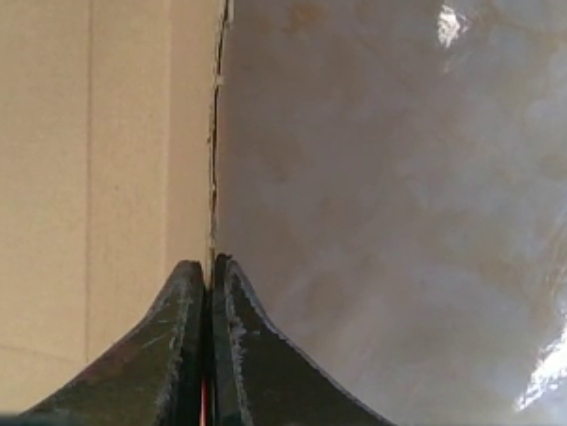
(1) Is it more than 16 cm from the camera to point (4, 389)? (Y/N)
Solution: Y
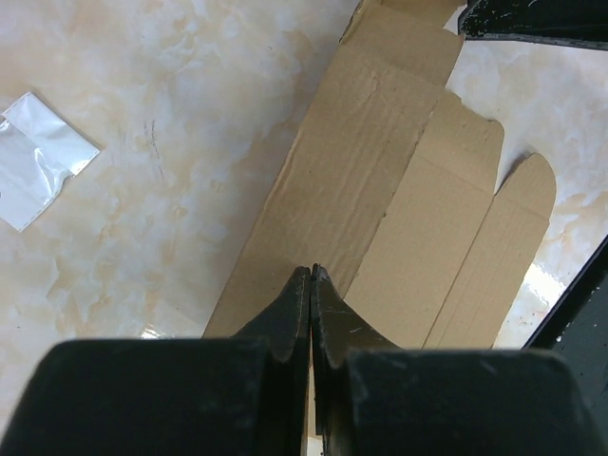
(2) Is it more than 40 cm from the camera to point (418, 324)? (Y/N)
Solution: N
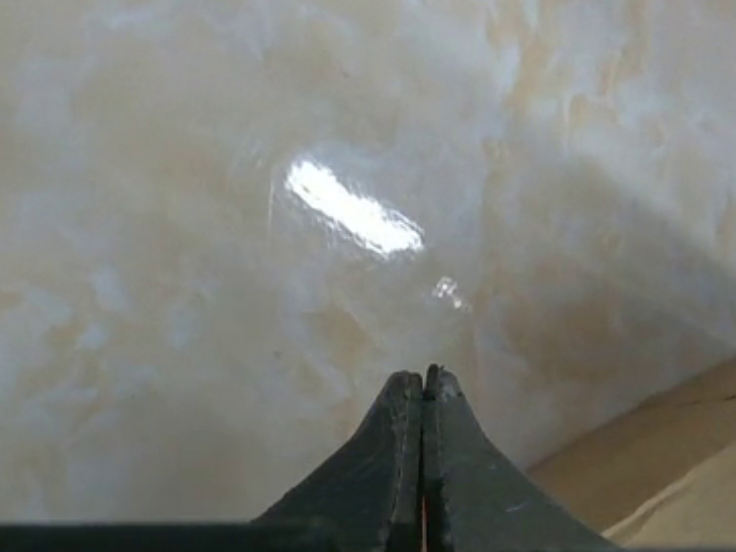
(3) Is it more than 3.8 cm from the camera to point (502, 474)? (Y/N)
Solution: Y
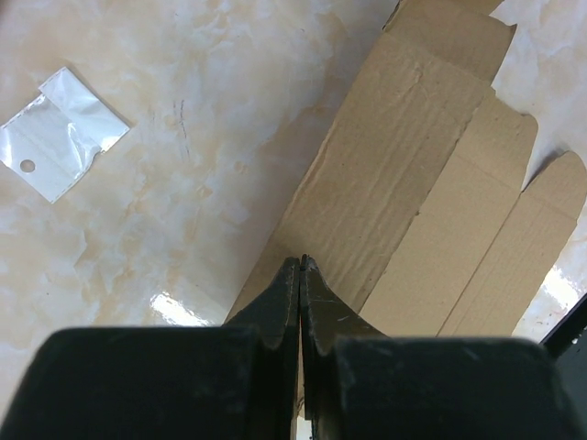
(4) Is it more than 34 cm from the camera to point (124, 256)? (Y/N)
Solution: N
